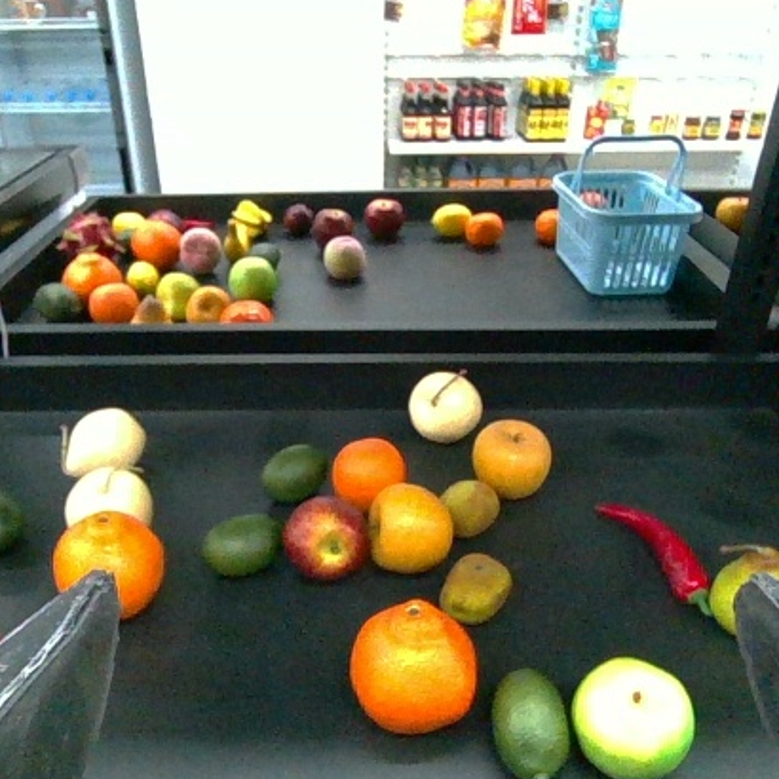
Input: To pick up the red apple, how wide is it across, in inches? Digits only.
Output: 3.0
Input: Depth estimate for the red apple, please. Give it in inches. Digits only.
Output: 27.0
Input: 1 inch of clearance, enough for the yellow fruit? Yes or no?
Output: No
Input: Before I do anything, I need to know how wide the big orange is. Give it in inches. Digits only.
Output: 3.7
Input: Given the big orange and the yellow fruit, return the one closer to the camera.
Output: big orange
